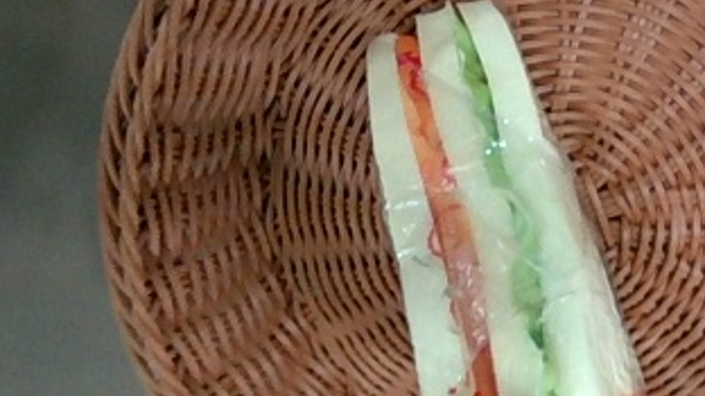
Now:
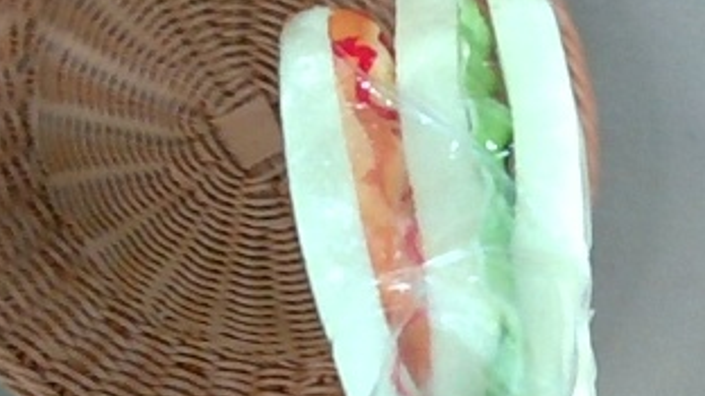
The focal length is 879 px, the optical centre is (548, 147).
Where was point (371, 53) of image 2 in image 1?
moved
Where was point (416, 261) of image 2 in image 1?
moved
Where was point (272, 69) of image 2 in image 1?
[595, 143]
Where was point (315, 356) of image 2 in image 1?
out of view
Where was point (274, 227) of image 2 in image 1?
hidden
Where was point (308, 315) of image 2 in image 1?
out of view
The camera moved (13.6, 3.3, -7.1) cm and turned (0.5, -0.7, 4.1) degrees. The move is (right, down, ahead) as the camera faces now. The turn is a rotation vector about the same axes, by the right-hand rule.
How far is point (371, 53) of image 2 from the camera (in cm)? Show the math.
In image 1: it moved, so can't triangulate
Depth by eye ~ 16.2 cm
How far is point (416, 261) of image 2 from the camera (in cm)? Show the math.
In image 1: it moved, so can't triangulate
Depth by eye ~ 14.1 cm
